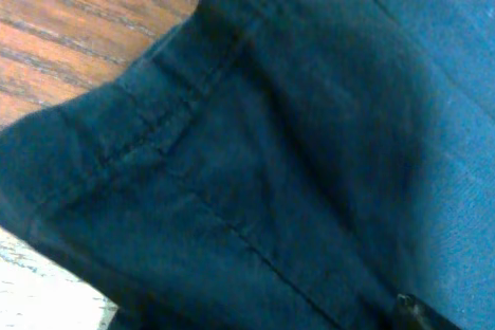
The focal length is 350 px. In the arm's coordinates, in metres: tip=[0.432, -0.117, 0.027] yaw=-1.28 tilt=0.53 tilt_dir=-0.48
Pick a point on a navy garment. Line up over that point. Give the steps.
Navy garment: at (343, 152)
Where the gripper would land: (265, 281)
Error right in the image ≈ 0.030 m
Error up in the image ≈ 0.045 m
Image right, in the arm's axes = (cos(yaw), sin(yaw)) = (cos(-1.28), sin(-1.28)) = (0.287, -0.958)
Image up, in the arm's axes = (-sin(yaw), cos(yaw)) = (0.958, 0.287)
Move = error right · image right + error up · image up = 0.030 · (0.287, -0.958) + 0.045 · (0.958, 0.287) = (0.052, -0.016) m
Goal = tip + move = (0.432, -0.117) + (0.052, -0.016) = (0.484, -0.133) m
Length of the move = √(0.052² + (-0.016)²) = 0.054 m
Lined up before the move (within 0.02 m)? 0.054 ≥ 0.02, so no
